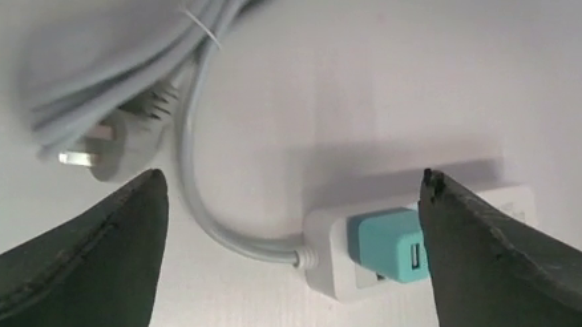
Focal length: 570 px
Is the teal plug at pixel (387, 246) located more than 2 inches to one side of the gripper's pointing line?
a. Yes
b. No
a
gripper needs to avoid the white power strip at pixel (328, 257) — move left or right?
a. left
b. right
a
